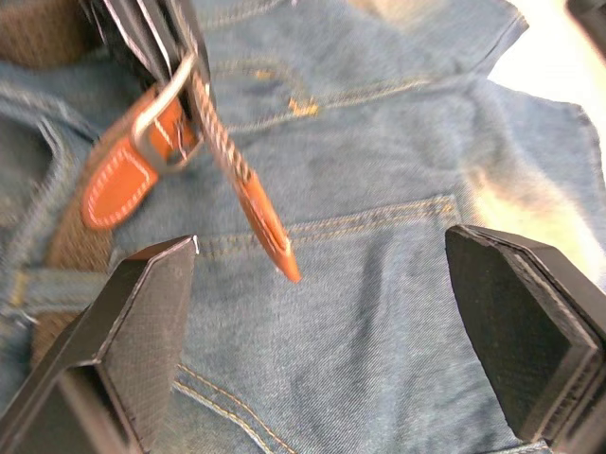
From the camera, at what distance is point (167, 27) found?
5.43 inches

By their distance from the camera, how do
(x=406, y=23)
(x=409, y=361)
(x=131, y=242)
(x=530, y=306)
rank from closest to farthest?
(x=530, y=306), (x=131, y=242), (x=409, y=361), (x=406, y=23)

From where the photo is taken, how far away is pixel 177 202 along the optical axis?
188mm

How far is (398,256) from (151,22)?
17.6 cm

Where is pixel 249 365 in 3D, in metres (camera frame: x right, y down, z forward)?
(-0.026, 0.070, 0.181)

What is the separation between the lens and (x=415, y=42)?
1.015 ft

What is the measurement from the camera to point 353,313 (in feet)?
0.692

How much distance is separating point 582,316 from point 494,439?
20.2 cm

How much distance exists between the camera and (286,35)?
0.257 m

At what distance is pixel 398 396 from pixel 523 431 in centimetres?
14.7

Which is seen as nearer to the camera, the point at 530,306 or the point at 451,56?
the point at 530,306

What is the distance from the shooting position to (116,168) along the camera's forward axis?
0.133m

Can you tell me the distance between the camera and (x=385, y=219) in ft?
0.757

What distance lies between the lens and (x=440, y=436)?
0.208 m

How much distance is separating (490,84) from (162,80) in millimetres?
310

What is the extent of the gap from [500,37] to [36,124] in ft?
1.363

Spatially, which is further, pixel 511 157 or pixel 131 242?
pixel 511 157

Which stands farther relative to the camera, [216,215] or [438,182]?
[438,182]

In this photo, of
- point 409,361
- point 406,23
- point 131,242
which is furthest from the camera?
point 406,23

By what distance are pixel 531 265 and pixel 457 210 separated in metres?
0.190

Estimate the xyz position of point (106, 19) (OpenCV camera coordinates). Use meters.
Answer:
(-0.071, -0.073, 0.133)

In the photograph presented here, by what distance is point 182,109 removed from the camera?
0.484ft

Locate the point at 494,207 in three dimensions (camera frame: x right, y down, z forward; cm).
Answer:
(14.2, -1.1, 27.3)
